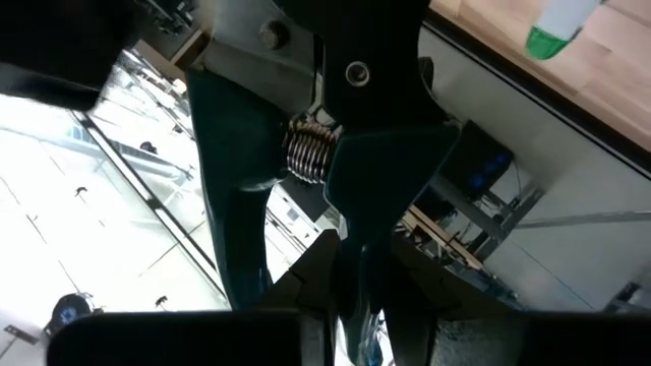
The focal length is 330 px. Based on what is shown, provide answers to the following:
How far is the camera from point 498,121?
7.658 feet

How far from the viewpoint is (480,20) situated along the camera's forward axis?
0.397 m

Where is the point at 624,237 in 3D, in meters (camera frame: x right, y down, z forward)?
(2.066, 0.360, 2.277)

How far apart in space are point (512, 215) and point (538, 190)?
0.283 m

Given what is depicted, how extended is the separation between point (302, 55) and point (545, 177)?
2.873 metres

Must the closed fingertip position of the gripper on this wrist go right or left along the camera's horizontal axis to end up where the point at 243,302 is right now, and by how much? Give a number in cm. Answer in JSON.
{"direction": "left", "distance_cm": 3.3}

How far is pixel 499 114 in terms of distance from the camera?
2.263m

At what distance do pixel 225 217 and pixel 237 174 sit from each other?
12 mm

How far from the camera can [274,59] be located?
0.063 metres

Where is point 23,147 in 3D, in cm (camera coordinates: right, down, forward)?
(-291.8, -36.5, 312.5)

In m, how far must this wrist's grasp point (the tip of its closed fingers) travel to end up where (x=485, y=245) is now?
2.978

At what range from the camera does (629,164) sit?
379mm

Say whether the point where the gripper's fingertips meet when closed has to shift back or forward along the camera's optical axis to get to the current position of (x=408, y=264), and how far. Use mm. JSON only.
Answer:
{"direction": "back", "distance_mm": 31}

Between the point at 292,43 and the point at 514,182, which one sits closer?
the point at 292,43

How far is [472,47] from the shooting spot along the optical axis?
433mm

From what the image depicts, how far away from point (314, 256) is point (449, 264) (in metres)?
3.364

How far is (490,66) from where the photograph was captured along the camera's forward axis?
1.402 feet

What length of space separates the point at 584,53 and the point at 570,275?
168.34 inches

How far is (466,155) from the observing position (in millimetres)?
2650

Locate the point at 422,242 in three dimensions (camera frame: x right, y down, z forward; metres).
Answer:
(0.928, 0.556, 3.241)

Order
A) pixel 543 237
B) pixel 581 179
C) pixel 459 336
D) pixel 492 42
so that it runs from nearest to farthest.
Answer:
pixel 459 336 → pixel 492 42 → pixel 581 179 → pixel 543 237

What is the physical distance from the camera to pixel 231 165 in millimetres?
73

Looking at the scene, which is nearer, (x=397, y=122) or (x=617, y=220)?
(x=397, y=122)

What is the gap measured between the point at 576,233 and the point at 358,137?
3.451m

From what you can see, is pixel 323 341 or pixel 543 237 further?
pixel 543 237

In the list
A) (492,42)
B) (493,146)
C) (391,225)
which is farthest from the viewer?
(493,146)

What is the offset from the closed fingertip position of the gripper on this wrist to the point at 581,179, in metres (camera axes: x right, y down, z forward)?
(1.626, -0.061, 1.999)
